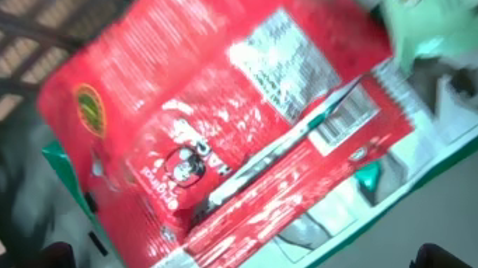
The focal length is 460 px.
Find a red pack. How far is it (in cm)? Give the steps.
Pixel: (243, 37)
Opposite edges: (130, 8), (306, 210)
Apparent span = √((306 - 130)² + (210 - 8)²) = 268 px
Real span ≈ 12.6 cm
Depth = focal length × real span / apparent span = 460 × 12.6 / 268 = 21.6 cm
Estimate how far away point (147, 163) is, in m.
0.210
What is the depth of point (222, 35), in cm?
20.2
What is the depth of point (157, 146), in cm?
20.9
